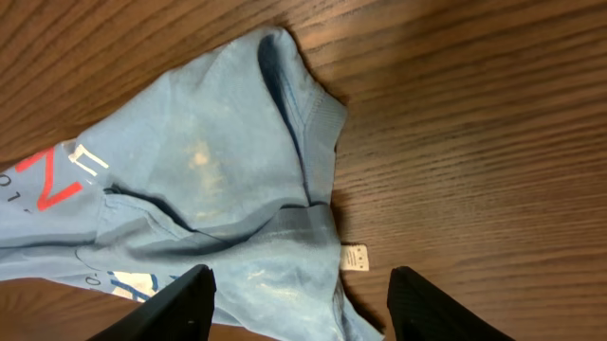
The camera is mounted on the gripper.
| gripper tip distance to the white tag | 131 millimetres |
